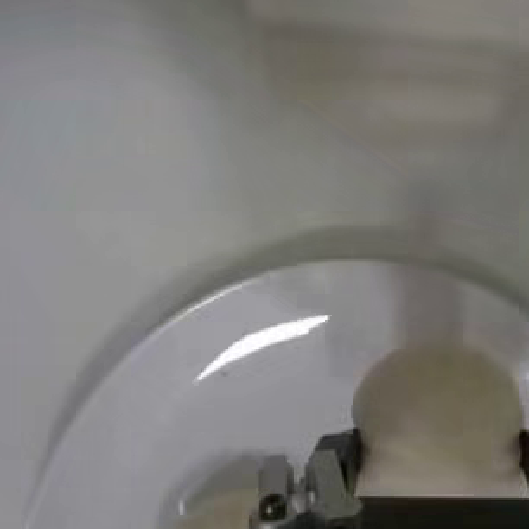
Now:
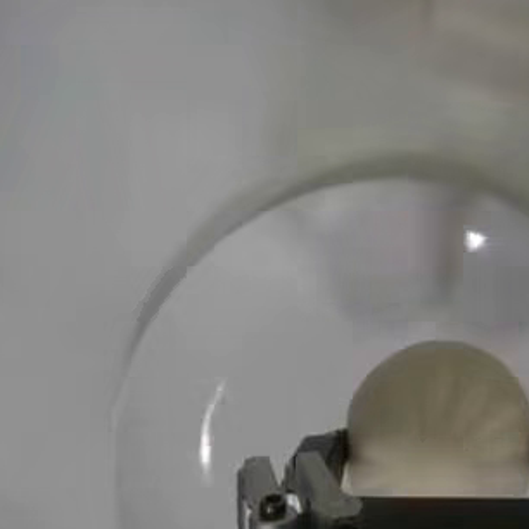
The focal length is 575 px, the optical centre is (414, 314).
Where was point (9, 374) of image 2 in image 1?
out of view
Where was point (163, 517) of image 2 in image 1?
out of view
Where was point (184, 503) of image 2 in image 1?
out of view
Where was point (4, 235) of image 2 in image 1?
out of view
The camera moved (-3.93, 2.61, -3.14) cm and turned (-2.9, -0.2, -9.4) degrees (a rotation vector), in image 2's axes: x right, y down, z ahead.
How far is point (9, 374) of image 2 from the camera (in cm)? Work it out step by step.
Same point in image 1: out of view, so can't triangulate
Depth ≈ 31.4 cm
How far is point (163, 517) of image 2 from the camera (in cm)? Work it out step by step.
Same point in image 1: out of view, so can't triangulate
Depth ≈ 32.1 cm
